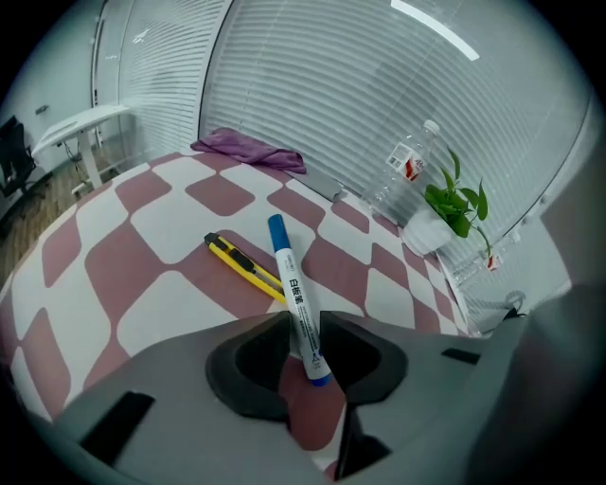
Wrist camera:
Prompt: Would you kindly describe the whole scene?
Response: A gripper is positioned over a table with a patterned cover, where a marker and a utility knife lie near its jaws. Further back are a crumpled cloth, a clear plastic bottle and a green plant in a white pot. Behind the table are windows with closed blinds, and a white desk stands off to the left.

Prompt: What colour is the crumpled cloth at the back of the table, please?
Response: Purple.

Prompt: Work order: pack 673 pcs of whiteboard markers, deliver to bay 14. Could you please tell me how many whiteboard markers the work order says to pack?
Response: The work order says to pack 673 pcs of whiteboard markers.

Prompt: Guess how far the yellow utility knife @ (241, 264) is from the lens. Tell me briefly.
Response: Roughly 11.1 centimeters from the viewpoint.

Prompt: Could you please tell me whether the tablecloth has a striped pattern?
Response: No, it's checkered.

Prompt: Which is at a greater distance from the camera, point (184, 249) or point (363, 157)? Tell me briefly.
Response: point (363, 157)

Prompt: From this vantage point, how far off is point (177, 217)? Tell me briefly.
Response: Roughly 12.1 centimeters from the viewpoint.

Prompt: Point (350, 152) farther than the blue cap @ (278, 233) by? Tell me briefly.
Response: Close to 18.7 centimeters.

